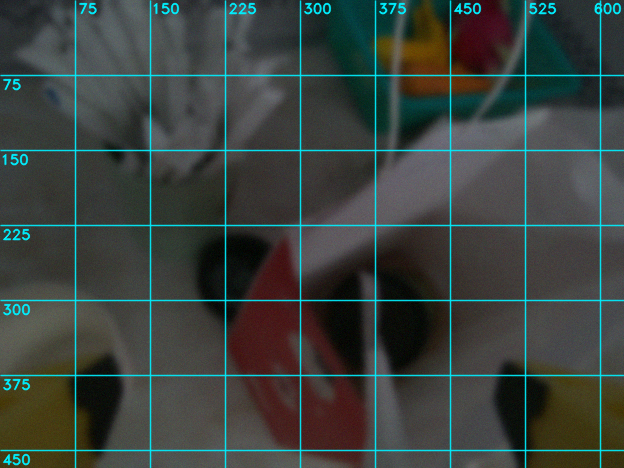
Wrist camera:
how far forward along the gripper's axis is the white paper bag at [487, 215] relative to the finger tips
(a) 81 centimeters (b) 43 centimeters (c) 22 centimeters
c

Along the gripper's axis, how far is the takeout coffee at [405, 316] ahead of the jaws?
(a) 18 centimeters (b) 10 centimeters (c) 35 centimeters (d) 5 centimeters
a

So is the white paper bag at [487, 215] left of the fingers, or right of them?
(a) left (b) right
b

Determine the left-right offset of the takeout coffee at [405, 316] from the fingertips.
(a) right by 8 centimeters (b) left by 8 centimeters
a

